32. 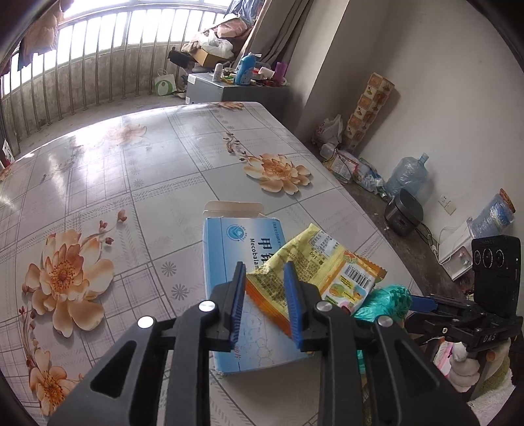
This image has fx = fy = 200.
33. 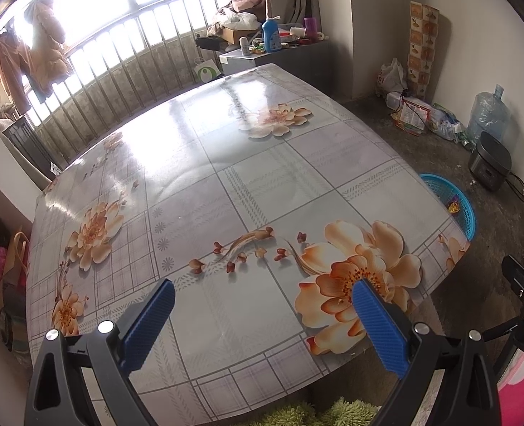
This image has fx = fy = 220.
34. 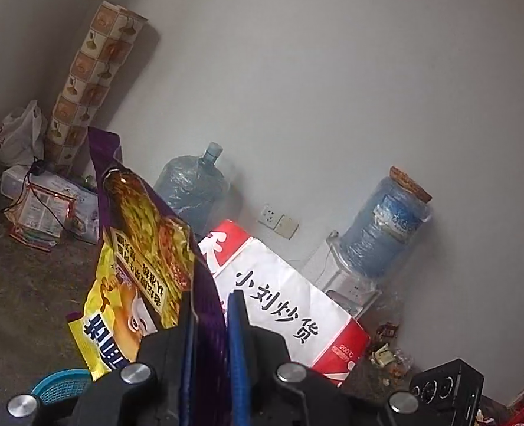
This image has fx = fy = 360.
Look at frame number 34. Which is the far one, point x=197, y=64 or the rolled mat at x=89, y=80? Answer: It would be point x=197, y=64.
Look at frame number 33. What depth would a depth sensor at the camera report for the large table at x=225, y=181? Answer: It's 24 cm away.
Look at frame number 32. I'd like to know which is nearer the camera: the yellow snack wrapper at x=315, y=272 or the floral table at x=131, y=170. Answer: The yellow snack wrapper is closer to the camera.
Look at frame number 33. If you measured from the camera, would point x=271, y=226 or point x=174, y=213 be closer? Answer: Closer: point x=271, y=226
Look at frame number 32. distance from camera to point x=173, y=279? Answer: The depth is 16 cm.
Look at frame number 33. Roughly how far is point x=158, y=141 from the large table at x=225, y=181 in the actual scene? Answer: About 19 cm apart.
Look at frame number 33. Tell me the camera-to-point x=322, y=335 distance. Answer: Point x=322, y=335 sits about 13 cm away.
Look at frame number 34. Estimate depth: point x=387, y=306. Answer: Close to 174 cm.
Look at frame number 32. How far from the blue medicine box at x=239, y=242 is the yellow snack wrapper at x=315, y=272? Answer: Somewhere around 7 cm.
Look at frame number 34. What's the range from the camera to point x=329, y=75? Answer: Around 138 cm.
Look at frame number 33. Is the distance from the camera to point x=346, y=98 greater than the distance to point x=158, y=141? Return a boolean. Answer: True
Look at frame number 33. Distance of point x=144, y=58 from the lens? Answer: I'd estimate 147 cm.
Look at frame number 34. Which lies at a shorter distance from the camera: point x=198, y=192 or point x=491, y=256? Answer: Closer: point x=198, y=192
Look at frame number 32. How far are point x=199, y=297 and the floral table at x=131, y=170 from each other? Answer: Roughly 19 cm.
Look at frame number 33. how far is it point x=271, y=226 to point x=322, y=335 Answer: The distance is about 10 cm.
